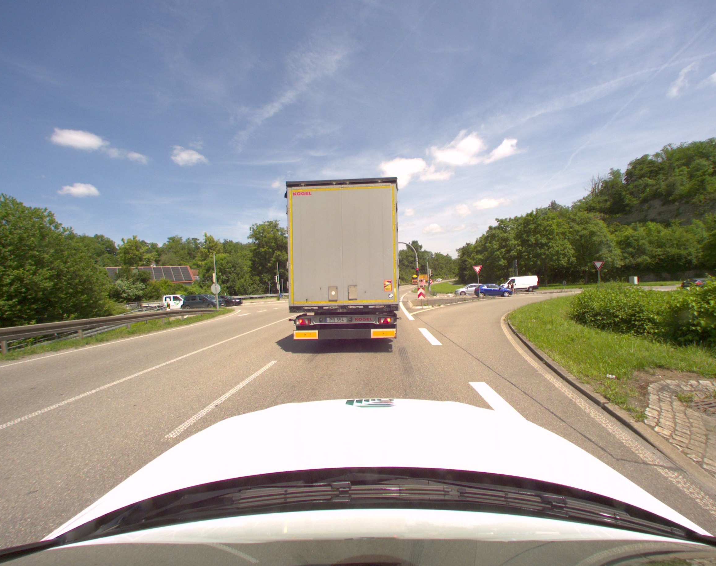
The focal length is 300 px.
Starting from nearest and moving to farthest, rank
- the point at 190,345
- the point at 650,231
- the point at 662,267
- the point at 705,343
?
the point at 705,343
the point at 190,345
the point at 662,267
the point at 650,231

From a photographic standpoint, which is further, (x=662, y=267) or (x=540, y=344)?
(x=662, y=267)

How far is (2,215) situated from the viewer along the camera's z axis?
14283 millimetres

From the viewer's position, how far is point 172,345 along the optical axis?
8.78 meters

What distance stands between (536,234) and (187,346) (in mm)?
51693

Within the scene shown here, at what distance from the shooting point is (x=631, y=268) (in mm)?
56498

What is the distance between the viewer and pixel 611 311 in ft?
28.3

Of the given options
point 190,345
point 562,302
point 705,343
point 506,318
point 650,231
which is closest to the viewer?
point 705,343

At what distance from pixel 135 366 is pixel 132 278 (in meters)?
54.1

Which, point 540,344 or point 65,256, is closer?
point 540,344

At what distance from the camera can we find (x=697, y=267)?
49525 mm

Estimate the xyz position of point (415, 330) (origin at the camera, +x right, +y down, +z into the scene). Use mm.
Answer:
(1955, 1595, 10039)

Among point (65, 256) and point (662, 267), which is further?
point (662, 267)

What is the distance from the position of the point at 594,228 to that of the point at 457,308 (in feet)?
132

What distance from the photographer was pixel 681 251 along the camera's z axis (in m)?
49.3

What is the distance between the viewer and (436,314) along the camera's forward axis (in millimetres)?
15780

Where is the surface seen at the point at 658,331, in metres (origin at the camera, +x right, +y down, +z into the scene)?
(6.47, 1.03, 6.21)

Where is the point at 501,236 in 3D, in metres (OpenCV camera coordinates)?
(24.15, -7.72, 49.55)

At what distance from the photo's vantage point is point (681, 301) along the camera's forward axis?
5.60 m

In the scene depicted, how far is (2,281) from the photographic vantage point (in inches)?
561

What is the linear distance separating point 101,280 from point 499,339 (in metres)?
21.7

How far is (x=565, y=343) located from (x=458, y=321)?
6209 millimetres

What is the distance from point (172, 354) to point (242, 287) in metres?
49.7
